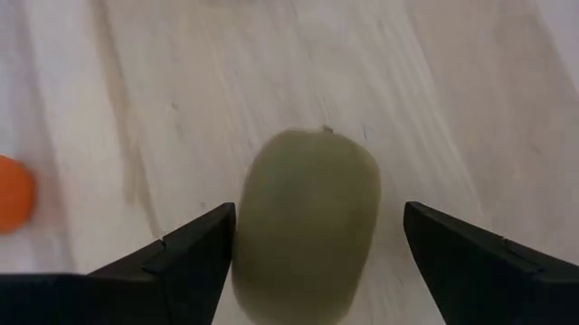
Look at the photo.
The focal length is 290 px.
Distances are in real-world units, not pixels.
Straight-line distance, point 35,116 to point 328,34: 0.160 meters.
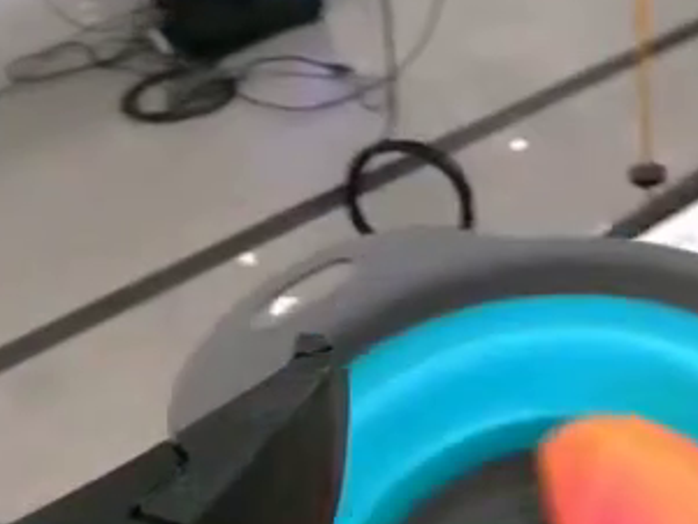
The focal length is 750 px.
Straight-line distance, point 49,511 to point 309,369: 0.038 meters.
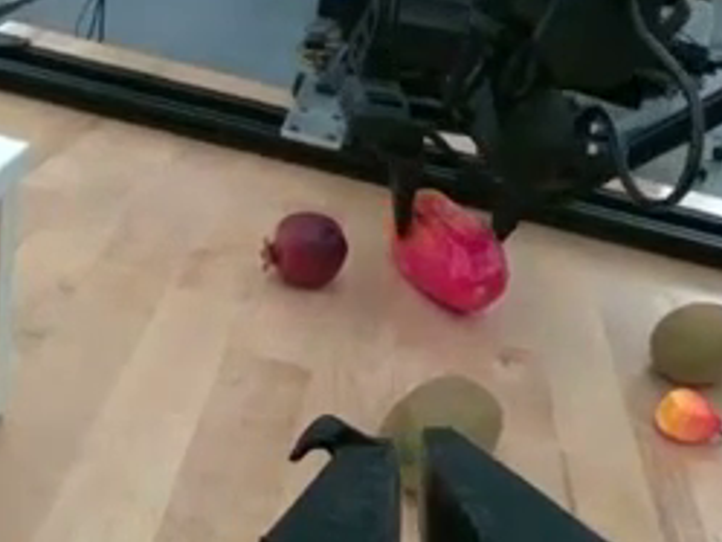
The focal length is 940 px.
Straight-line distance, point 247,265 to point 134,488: 0.223 meters.
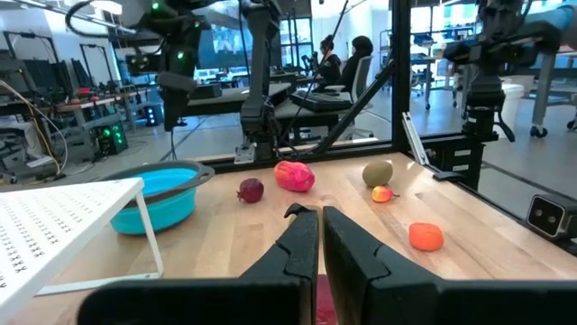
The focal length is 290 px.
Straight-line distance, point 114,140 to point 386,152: 4.861 meters.
